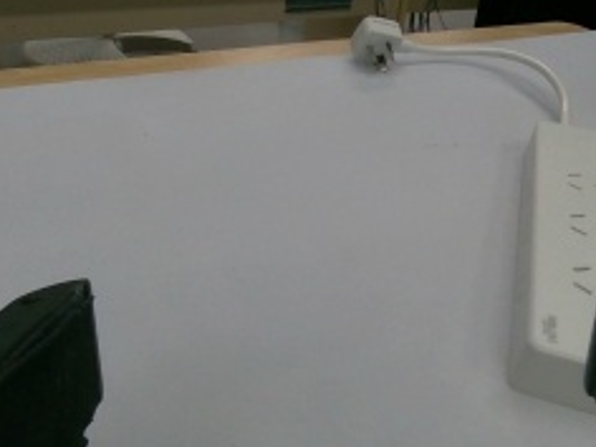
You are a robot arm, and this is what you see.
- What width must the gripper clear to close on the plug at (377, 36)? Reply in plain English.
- 3.7 cm wide.
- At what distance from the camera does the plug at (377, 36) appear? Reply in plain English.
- Estimated at 44.5 cm.
